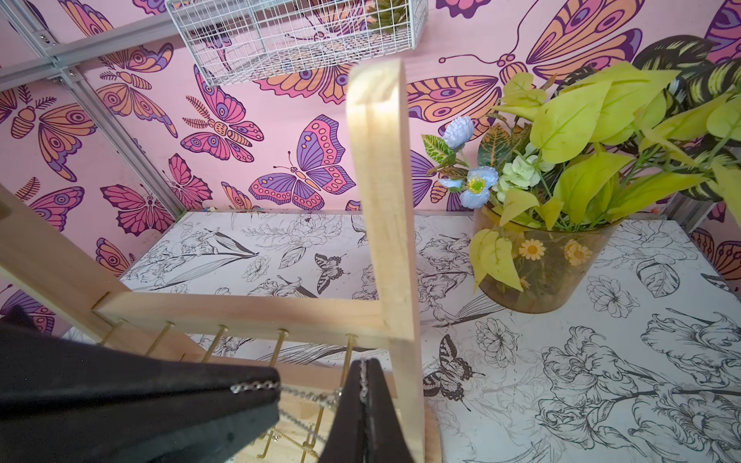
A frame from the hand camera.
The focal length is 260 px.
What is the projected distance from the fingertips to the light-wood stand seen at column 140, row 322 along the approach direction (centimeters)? 6.2
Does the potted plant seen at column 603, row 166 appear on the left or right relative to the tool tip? right
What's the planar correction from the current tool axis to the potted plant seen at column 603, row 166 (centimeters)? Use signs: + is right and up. [23.6, 2.3]
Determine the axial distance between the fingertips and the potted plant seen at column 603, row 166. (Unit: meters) 0.195
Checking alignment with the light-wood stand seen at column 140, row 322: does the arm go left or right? left
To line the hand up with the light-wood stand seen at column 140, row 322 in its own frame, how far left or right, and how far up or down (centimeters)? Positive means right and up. [-14.7, -4.0]
